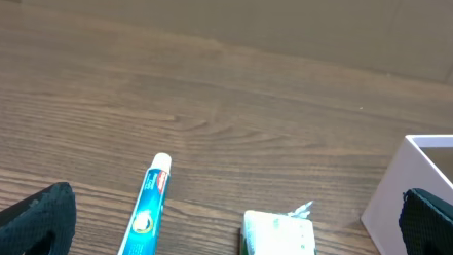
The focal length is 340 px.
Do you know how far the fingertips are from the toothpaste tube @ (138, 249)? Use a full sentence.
The gap between the jaw tips and the toothpaste tube @ (138, 249) is about 18.1 cm.
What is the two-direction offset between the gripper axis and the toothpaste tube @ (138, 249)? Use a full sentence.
The in-plane displacement from the gripper axis to the toothpaste tube @ (138, 249) amounts to 7.2 cm to the left and 13.9 cm down.
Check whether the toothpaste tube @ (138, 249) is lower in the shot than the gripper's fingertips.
Yes.
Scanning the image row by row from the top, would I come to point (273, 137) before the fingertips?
Yes.
